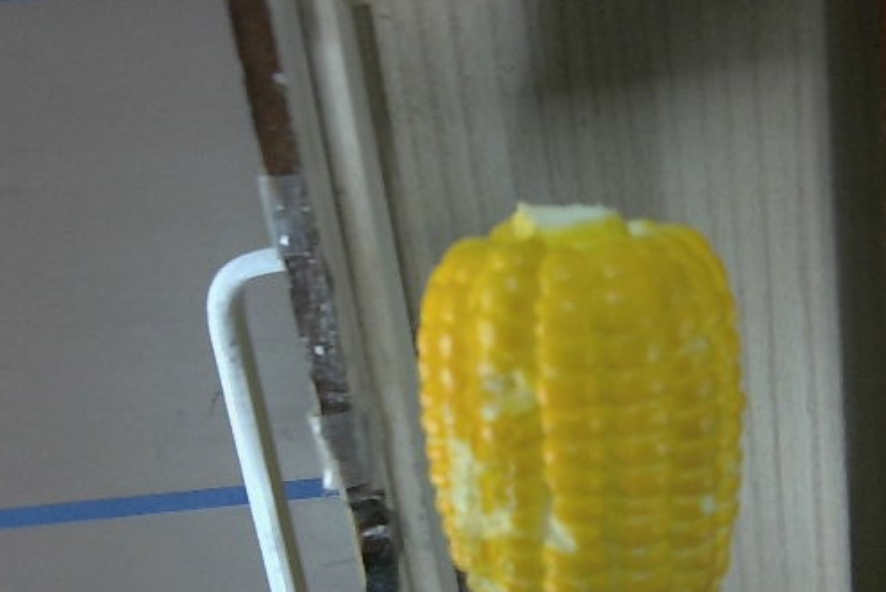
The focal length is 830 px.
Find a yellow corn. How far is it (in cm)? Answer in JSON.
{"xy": [579, 347], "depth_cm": 10.9}
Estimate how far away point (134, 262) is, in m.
0.380
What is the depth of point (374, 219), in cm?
22.5
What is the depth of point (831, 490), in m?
0.291
